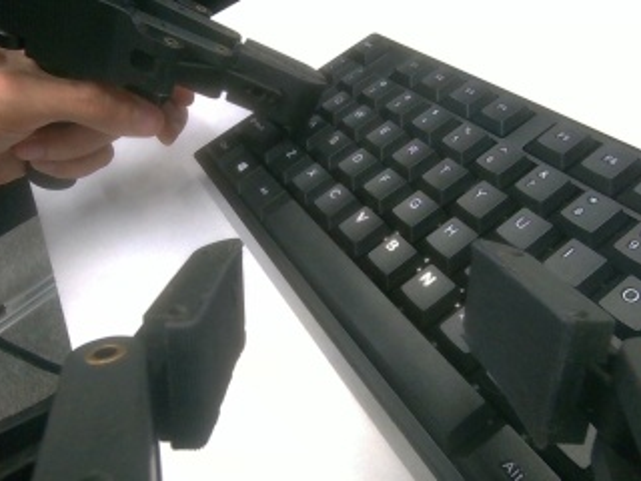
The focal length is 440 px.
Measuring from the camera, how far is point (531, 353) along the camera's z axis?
0.074 m

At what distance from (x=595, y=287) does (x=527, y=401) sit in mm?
74

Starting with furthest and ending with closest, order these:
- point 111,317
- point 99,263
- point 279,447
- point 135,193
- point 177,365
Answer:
point 135,193 → point 99,263 → point 111,317 → point 279,447 → point 177,365

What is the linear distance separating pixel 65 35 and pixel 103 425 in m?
0.155

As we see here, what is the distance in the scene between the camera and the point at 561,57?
0.746ft

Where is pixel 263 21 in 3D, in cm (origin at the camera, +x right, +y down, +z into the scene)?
(-4.6, -17.6, 34.7)

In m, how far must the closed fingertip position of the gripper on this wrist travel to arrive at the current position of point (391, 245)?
0.049

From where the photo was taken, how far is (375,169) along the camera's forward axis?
18.6 centimetres

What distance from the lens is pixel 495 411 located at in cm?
11.9

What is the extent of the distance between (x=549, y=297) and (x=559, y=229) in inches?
3.44

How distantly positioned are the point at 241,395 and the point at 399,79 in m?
0.166

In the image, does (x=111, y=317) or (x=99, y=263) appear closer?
(x=111, y=317)

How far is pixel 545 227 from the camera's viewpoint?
0.144 metres

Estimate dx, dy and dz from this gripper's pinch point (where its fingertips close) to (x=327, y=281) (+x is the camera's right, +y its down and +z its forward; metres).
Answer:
(-0.005, 0.009, 0.047)

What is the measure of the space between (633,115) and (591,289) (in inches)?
4.25

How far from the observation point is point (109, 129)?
19.3 cm

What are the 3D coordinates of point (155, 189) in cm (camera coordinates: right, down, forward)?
(-9.6, -3.0, 25.1)

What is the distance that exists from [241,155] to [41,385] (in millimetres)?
1063

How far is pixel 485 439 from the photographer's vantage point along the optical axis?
115mm

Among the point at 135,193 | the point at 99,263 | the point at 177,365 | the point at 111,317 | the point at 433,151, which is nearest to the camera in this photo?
the point at 177,365

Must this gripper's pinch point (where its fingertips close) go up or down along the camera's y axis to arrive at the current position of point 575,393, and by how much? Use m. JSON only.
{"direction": "down", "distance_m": 0.018}

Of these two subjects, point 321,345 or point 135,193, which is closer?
point 321,345

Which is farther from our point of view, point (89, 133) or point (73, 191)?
point (73, 191)

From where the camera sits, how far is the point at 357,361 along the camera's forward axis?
142 millimetres

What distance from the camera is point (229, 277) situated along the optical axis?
0.086 m

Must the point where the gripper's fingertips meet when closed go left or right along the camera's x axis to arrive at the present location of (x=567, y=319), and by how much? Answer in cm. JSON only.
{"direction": "right", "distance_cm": 3.0}

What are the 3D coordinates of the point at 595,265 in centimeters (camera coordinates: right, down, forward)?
(8.3, 0.8, 13.2)
